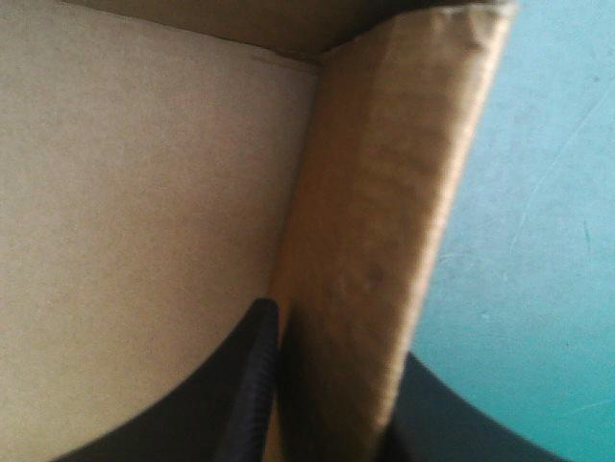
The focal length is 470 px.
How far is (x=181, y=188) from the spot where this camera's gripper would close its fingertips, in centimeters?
6.9

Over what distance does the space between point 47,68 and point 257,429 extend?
12.6 cm

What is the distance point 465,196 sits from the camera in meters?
0.171

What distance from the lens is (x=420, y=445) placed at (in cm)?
6.3

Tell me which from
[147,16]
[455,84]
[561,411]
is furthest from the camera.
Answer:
[561,411]

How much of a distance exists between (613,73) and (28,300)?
0.216m

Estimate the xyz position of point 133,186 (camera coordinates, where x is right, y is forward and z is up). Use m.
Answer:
(-0.058, 0.159, 0.007)

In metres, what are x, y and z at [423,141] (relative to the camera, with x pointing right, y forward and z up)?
(0.017, 0.067, 0.009)

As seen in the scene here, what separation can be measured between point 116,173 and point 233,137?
4.0 centimetres

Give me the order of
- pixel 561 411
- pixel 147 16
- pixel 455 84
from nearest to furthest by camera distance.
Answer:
pixel 455 84 → pixel 147 16 → pixel 561 411

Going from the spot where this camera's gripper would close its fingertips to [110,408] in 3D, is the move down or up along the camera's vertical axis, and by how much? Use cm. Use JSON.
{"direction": "down", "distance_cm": 4.1}

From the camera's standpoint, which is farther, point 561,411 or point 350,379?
point 561,411

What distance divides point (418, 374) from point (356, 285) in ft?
0.070

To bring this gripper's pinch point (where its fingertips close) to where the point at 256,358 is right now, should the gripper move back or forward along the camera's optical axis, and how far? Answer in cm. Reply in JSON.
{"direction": "back", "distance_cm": 3.4}

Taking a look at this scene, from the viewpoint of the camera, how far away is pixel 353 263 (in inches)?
3.20

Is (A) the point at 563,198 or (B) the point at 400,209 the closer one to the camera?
(B) the point at 400,209

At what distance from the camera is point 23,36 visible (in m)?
0.145

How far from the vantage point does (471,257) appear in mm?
176

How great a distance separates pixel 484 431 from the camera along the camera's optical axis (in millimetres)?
67

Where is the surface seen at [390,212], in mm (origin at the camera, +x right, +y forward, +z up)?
(13, 71, -1)

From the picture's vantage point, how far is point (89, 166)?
156 millimetres

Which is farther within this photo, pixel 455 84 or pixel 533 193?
pixel 533 193

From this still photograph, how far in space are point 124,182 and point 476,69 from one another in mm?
126

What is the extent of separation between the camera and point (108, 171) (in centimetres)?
15.7

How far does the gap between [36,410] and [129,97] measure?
0.119 meters

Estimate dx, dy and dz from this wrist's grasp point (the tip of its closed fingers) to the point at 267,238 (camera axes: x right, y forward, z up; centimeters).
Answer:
(-1.5, 4.3, 2.2)

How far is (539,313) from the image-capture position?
18.3cm
